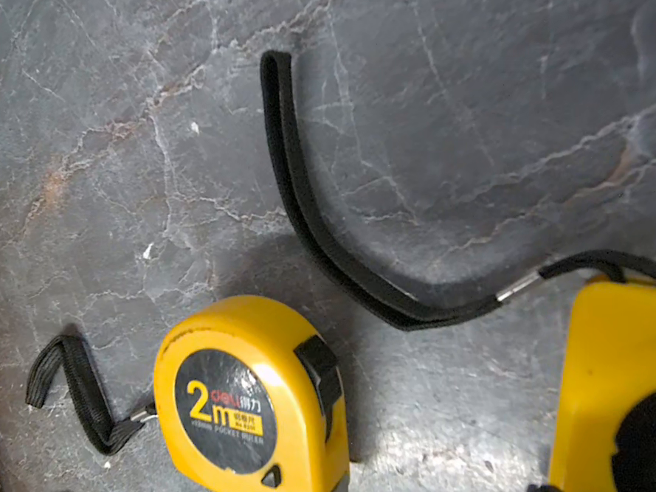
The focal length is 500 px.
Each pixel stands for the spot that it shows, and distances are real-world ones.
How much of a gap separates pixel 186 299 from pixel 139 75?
0.07 meters

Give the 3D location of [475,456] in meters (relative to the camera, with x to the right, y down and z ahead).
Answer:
(0.040, 0.054, 0.138)

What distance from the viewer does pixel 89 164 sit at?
18.6 centimetres

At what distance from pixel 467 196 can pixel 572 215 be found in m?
0.02

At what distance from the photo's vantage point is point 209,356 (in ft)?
0.45

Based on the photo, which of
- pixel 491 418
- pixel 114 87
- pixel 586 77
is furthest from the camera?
pixel 114 87

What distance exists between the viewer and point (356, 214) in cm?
14.3

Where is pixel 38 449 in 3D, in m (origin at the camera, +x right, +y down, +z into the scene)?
(-0.140, 0.091, 0.229)

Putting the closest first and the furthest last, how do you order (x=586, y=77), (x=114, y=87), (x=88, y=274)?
(x=586, y=77), (x=114, y=87), (x=88, y=274)

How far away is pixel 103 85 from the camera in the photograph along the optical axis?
0.18 metres

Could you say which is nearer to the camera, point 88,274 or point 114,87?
point 114,87

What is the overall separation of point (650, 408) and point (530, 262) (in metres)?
0.04

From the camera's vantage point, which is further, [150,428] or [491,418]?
[150,428]

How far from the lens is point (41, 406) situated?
0.22 m

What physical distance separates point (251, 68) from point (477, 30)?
0.216 ft

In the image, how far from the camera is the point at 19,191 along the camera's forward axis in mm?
207

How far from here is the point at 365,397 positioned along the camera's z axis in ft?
0.49

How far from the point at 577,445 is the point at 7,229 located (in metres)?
0.23

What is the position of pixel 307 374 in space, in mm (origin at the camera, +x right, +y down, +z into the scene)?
(-6, 31, 130)

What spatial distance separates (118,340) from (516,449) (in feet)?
0.48

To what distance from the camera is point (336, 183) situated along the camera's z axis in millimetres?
144

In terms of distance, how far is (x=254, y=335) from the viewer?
0.432 ft

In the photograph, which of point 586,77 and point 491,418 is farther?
point 491,418
